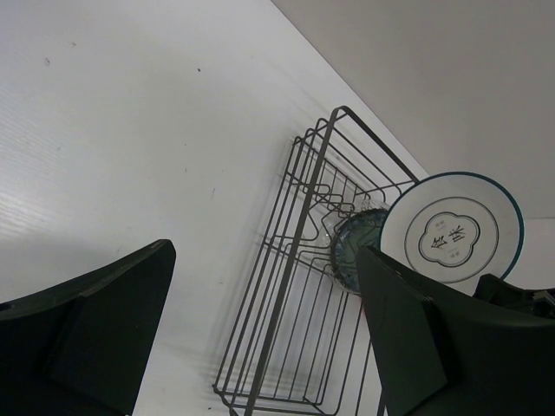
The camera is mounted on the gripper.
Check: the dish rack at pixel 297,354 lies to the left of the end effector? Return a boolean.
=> False
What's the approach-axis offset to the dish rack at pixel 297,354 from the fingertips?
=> The dish rack at pixel 297,354 is 7.8 cm ahead.
